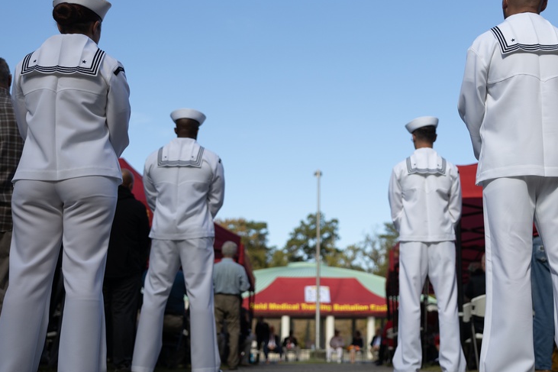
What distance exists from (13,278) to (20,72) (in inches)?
49.5

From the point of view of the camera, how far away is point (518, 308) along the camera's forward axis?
159 inches

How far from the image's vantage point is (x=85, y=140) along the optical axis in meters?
4.38

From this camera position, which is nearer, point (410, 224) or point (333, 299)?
point (410, 224)

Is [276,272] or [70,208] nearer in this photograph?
[70,208]

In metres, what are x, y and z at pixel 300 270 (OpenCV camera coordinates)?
(1.35, 5.34, 46.64)

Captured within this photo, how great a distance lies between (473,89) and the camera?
174 inches

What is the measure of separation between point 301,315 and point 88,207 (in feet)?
118

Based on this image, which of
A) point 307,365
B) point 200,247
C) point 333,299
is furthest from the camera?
point 333,299

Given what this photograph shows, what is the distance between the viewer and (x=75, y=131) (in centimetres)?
435

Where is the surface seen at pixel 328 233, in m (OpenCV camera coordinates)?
(4.68, 4.46, 69.66)

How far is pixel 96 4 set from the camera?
4655mm

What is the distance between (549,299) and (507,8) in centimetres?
448

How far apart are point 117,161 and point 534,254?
18.1 ft

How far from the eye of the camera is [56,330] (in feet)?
30.3

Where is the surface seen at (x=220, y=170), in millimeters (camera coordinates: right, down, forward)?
(-594, -154, 7533)

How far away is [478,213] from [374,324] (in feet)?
92.3

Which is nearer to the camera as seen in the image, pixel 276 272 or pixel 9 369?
pixel 9 369

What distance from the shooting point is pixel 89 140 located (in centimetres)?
440

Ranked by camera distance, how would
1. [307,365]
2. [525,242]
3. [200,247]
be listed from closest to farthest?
[525,242] → [200,247] → [307,365]

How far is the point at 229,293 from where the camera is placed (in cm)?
1254

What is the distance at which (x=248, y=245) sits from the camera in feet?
208

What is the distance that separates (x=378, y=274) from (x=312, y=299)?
85.1ft
